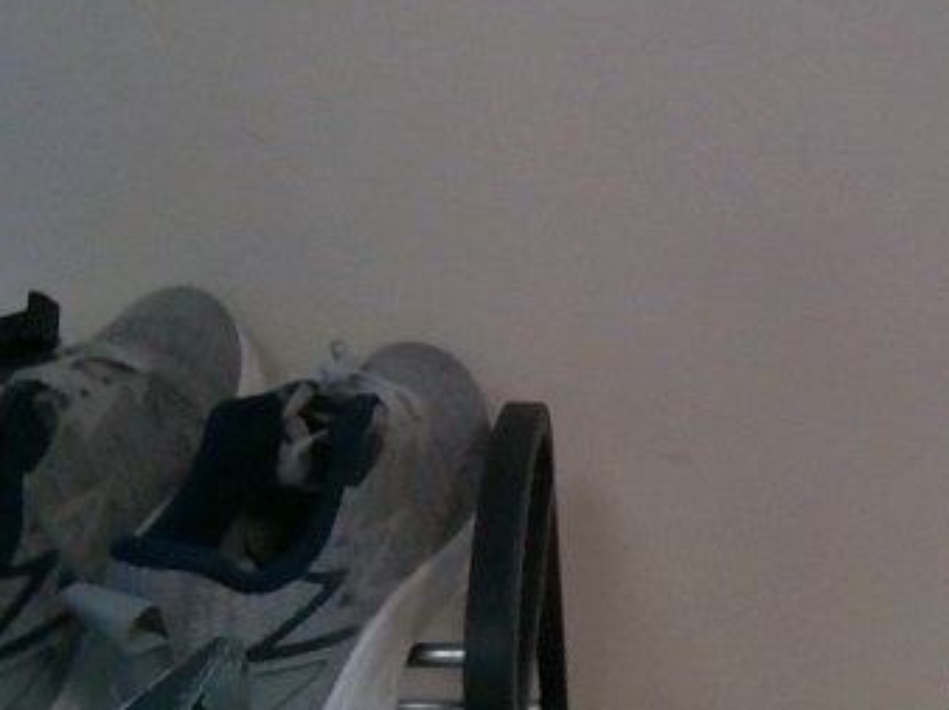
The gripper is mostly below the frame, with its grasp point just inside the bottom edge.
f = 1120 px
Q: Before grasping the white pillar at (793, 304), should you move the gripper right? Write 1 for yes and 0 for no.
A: 1
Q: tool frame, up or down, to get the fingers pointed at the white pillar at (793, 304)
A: down
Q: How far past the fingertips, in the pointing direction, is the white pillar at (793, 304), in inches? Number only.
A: 16.0
